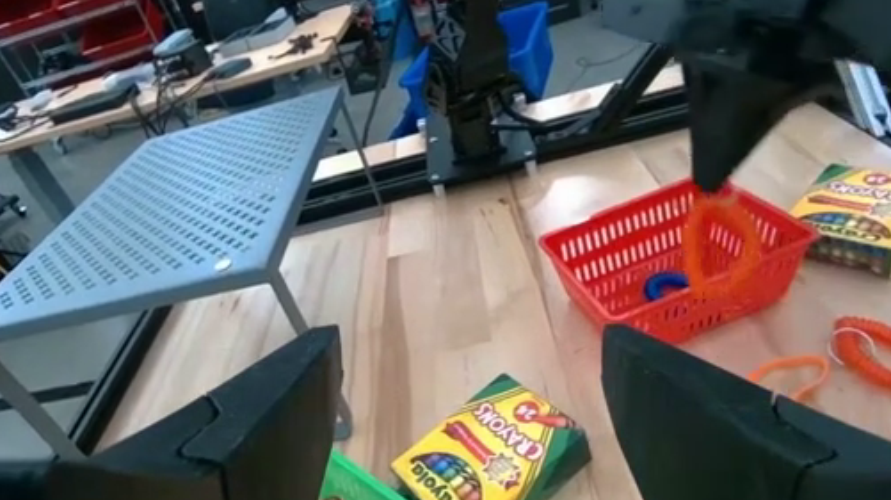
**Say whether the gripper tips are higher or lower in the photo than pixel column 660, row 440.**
Higher.

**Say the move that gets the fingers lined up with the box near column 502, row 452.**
3.6 cm to the right / 16.8 cm down.

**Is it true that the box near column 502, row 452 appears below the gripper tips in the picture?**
Yes.

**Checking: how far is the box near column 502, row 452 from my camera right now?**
~33.6 cm.

